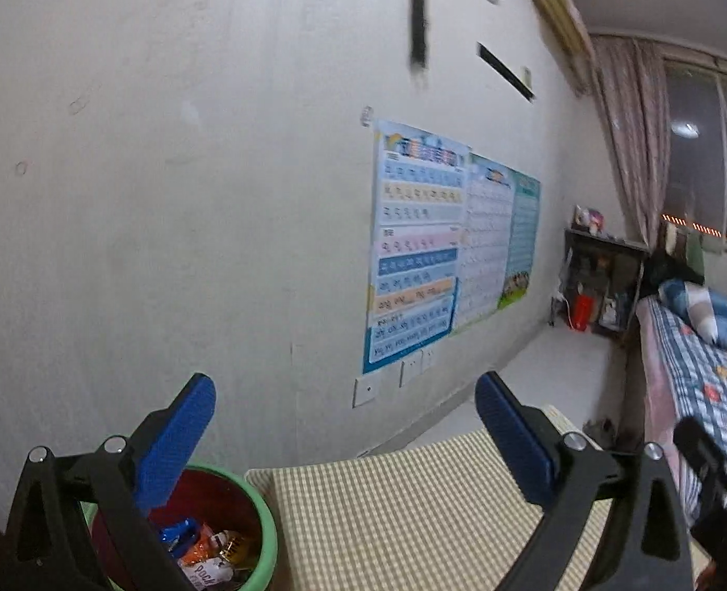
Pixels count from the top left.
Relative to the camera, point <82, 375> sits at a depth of 34.3cm.
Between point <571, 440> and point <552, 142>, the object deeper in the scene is point <552, 142>.
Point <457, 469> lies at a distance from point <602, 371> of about 171.4cm.
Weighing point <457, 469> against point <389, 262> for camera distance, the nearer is point <457, 469>.
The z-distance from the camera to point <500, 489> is 38.3cm.
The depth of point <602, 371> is 151.9cm.
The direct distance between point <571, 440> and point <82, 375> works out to 56.7cm.
